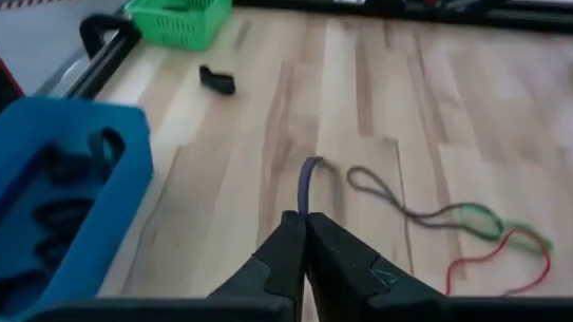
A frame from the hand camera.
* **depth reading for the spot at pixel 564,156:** 37.3 centimeters.
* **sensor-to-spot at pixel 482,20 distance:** 54.8 centimeters.
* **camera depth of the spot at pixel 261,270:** 6.7 centimeters.
